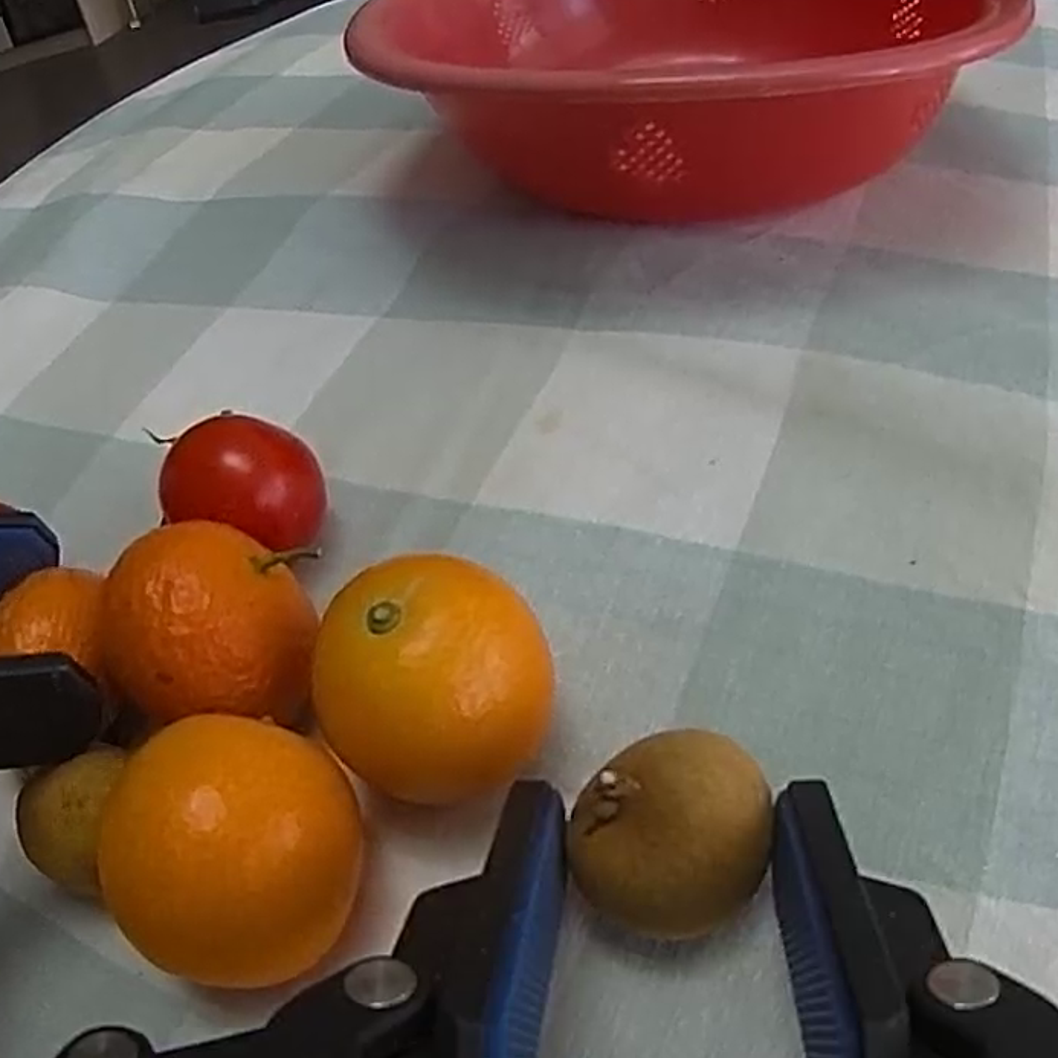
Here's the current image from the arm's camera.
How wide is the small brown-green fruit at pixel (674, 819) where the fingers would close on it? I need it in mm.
24 millimeters
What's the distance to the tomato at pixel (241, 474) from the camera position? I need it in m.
0.156 meters
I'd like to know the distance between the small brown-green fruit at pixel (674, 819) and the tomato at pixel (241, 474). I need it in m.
0.102 meters
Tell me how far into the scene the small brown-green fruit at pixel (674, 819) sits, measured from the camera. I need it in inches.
4.4 inches
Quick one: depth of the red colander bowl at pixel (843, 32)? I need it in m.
0.283 meters
